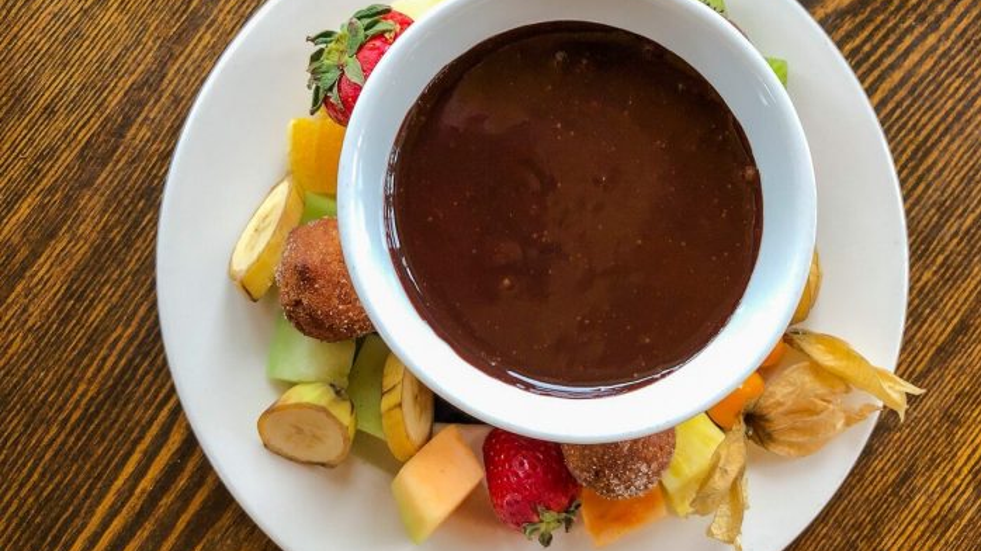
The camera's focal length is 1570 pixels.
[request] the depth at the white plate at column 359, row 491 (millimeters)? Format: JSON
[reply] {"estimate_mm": 566}
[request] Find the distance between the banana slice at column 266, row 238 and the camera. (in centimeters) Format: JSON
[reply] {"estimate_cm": 54.2}
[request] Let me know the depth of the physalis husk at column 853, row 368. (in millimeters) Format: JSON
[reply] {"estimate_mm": 558}
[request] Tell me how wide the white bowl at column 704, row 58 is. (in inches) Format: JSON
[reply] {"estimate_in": 6.1}
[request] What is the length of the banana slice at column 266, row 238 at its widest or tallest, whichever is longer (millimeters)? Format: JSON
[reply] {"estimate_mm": 43}
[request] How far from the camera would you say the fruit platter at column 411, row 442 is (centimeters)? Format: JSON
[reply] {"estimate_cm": 55.1}
